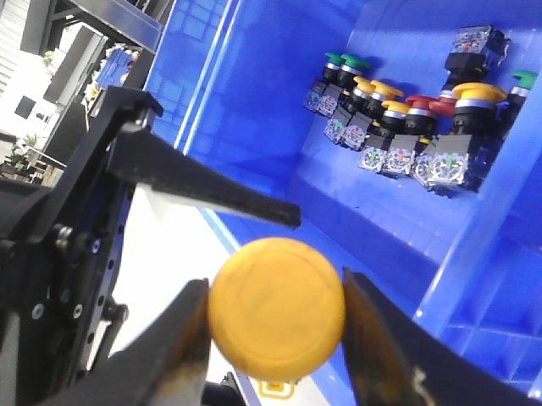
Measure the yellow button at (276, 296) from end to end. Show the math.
True size ≈ 3.7 cm
Endpoints: (276, 238), (276, 381)
Size in the image = 381 - 238 = 143 px
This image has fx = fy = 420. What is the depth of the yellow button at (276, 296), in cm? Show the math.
Depth = focal length * true size / size in the image = 420 * 3.7 / 143 = 10.9 cm
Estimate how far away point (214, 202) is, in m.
0.167
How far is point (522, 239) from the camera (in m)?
0.176
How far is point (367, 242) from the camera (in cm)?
44.9
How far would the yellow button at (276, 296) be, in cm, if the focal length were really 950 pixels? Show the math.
Depth = focal length * true size / size in the image = 950 * 3.7 / 143 = 24.6 cm
